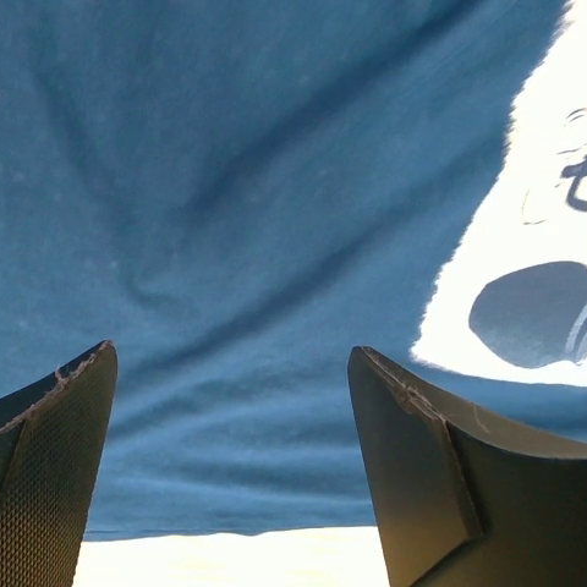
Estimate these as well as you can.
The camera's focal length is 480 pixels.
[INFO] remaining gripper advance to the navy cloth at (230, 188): 75 millimeters
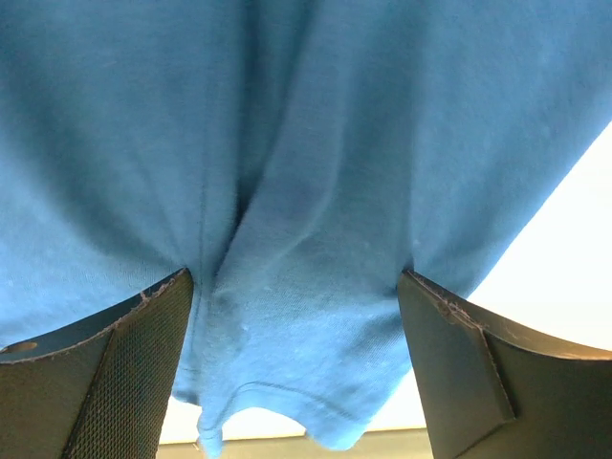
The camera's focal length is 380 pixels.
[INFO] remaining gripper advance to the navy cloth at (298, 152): 6 millimeters
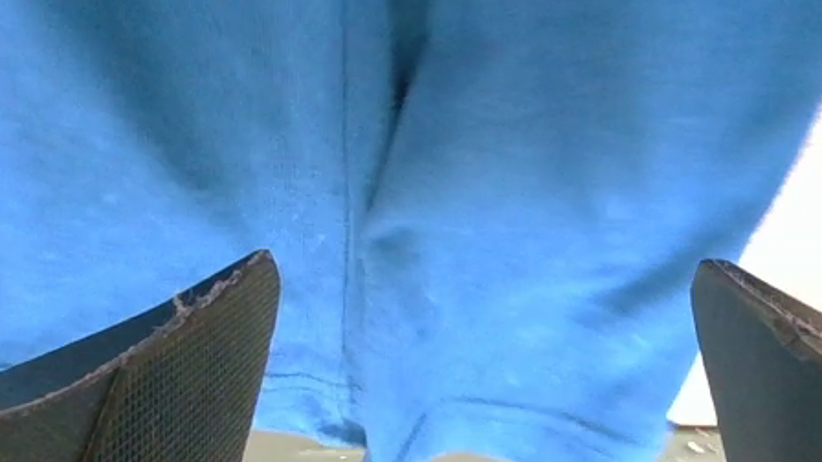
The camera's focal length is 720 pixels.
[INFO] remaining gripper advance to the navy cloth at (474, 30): 41 millimeters
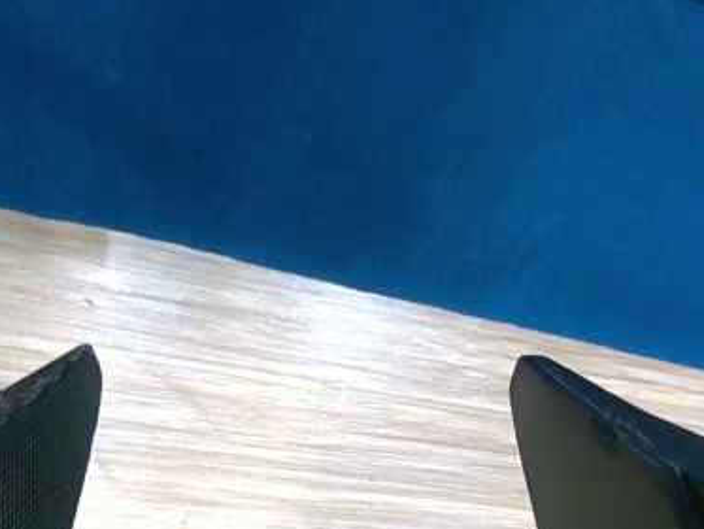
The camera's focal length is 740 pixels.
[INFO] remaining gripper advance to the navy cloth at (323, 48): 60 millimeters
